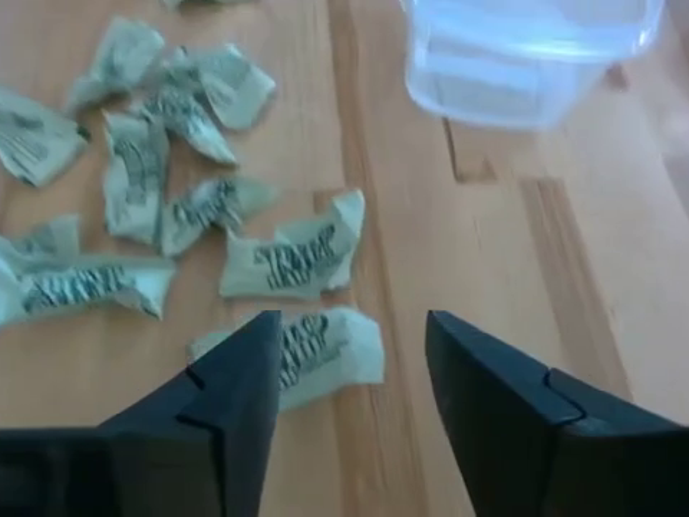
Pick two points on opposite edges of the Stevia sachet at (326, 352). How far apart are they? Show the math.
Physical span: about 2.5 cm
Endpoints: (318, 312), (334, 391)
Apparent span = sqrt((334 - 318)^2 + (391 - 312)^2) = 81 px
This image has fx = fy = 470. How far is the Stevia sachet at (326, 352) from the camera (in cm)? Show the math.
Distance from the camera = focal length * physical span / apparent span = 470 * 2.5 / 81 = 14.5 cm
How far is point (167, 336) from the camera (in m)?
0.159
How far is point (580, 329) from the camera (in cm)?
16.1
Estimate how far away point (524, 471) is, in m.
0.067
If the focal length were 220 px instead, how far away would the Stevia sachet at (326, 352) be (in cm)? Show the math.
Distance from the camera = focal length * physical span / apparent span = 220 * 2.5 / 81 = 6.8 cm
